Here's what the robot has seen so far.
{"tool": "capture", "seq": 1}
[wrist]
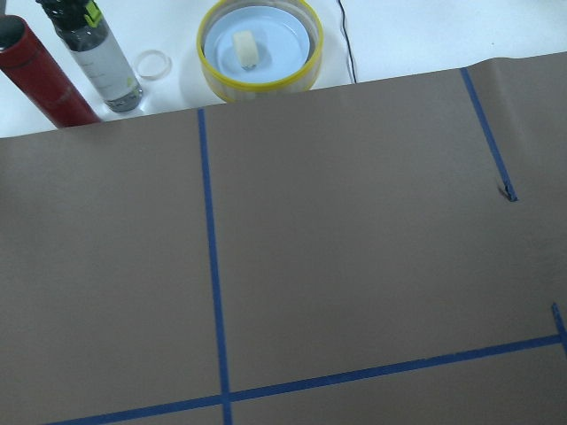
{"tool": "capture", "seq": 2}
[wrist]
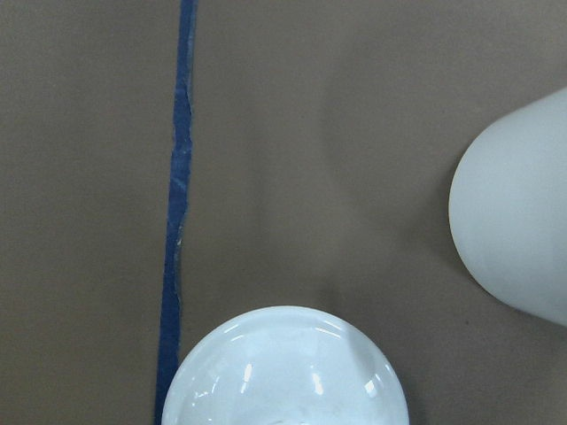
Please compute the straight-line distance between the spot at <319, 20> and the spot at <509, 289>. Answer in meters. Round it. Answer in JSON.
{"value_m": 0.15}
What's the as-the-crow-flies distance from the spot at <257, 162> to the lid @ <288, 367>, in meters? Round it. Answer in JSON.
{"value_m": 0.09}
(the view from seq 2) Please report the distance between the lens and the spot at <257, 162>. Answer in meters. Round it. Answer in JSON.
{"value_m": 0.20}
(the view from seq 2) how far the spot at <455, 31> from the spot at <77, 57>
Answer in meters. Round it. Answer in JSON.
{"value_m": 0.18}
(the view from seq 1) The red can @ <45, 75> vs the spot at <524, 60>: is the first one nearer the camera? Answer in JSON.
{"value": true}
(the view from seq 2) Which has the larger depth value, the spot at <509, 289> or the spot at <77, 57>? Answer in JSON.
{"value": "spot at <77, 57>"}
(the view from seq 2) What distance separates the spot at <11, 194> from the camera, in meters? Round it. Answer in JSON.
{"value_m": 0.19}
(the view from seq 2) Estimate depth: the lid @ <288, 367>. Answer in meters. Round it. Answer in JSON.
{"value_m": 0.18}
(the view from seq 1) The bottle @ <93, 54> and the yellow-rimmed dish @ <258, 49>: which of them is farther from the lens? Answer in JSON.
{"value": "yellow-rimmed dish"}
